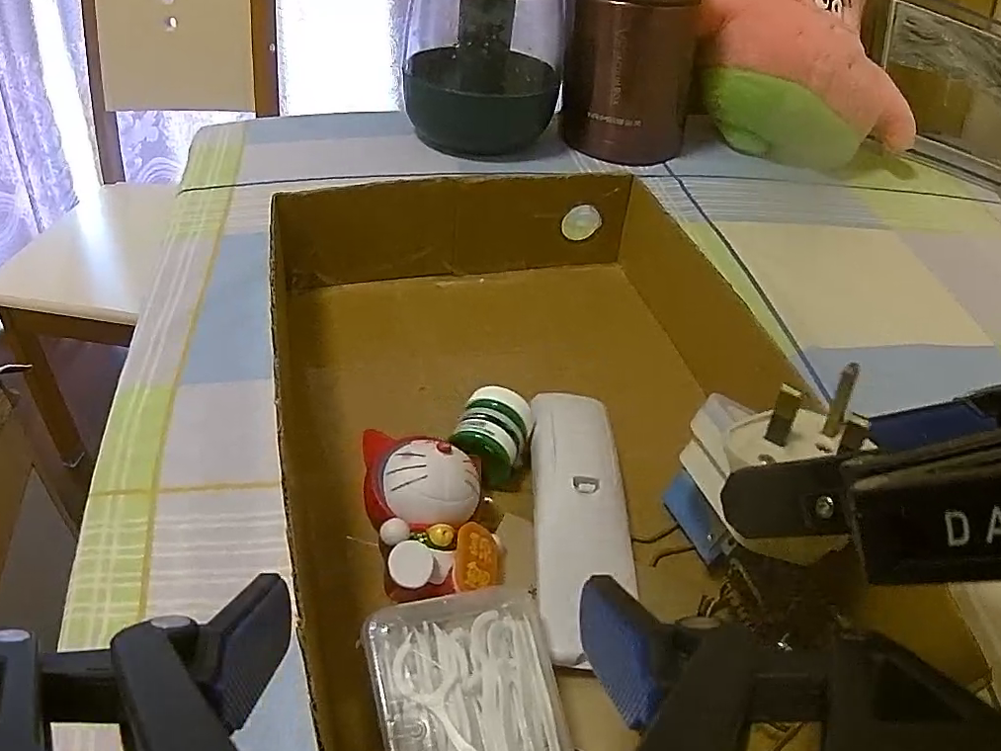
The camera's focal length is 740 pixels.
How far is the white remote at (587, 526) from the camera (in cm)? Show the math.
Actual size ~ 3.7 cm
Edge pixels: (535, 532), (628, 522)
Apparent size = sqrt((628 - 535)**2 + (532 - 522)**2) = 94 px
Distance from the camera = focal length * actual size / apparent size = 740 * 3.7 / 94 = 29.1 cm
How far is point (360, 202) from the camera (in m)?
0.388
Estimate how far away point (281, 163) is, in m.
0.540
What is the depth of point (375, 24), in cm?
131.4
